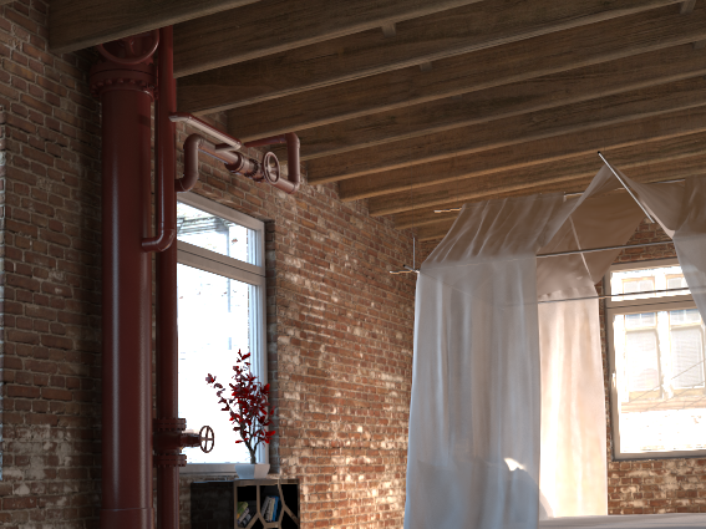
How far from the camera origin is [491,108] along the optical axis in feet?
24.2

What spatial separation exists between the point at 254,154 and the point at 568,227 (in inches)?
88.4

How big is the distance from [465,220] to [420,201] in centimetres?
199

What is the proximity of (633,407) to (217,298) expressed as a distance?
4.26 m

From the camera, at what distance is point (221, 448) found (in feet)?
23.5

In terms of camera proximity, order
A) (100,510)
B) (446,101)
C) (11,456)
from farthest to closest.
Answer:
(446,101), (100,510), (11,456)

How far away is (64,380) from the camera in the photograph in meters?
5.69

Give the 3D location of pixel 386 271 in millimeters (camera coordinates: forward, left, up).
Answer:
(9823, -302, -69)

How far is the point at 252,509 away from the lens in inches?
263

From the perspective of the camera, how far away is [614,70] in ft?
23.1

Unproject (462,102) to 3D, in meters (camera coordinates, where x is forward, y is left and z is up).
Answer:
(7.46, -0.74, 1.09)

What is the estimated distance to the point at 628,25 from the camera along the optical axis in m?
6.46

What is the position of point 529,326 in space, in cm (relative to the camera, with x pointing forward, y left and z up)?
(642, -104, -37)

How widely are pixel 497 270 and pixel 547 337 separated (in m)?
1.87

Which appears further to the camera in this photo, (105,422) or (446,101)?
(446,101)

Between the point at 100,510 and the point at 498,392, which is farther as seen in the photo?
the point at 498,392

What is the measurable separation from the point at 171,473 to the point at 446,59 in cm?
302

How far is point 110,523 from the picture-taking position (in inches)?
220

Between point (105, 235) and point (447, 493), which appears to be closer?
point (105, 235)

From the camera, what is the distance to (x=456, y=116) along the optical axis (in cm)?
746

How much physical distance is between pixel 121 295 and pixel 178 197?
1.33 m

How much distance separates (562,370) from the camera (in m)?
8.11

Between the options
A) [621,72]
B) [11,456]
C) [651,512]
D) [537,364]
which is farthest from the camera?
[651,512]
